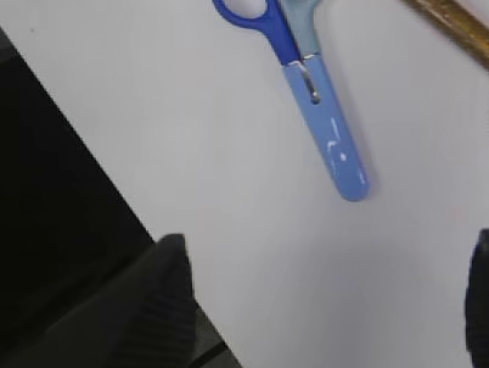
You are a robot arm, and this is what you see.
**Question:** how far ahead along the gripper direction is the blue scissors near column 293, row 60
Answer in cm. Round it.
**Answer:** Roughly 15 cm ahead of the tips.

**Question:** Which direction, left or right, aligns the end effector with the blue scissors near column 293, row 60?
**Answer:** Should be left.

